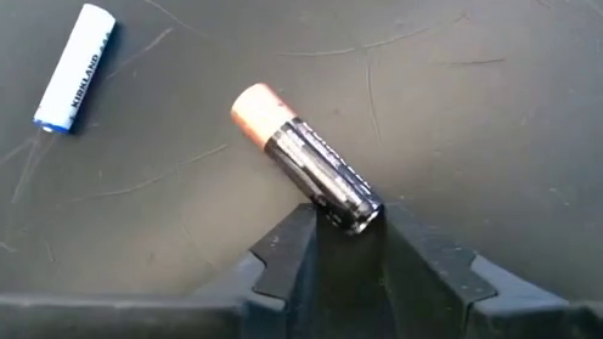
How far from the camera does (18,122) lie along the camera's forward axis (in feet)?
0.43

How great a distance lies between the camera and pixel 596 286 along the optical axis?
95mm

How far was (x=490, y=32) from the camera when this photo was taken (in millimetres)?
108

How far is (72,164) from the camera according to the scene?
126mm

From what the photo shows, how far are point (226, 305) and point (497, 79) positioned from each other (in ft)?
0.33

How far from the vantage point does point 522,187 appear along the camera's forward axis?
0.10 meters

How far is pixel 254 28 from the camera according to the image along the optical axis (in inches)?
4.77

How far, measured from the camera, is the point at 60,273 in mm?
121

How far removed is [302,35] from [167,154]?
55 millimetres

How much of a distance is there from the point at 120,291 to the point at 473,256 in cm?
9.7

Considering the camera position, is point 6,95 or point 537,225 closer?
point 537,225

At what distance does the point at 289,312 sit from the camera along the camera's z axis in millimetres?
64

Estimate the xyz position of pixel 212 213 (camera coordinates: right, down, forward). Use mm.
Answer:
(-26, 13, 115)

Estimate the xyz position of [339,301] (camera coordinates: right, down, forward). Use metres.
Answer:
(0.010, 0.035, 0.105)

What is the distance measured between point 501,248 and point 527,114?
0.04 m

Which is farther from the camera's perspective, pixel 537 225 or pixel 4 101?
pixel 4 101

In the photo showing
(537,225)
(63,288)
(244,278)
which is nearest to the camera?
(244,278)

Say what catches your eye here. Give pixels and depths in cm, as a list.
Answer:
- dark battery [309, 162]: 10.4 cm
- white battery [75, 68]: 12.1 cm
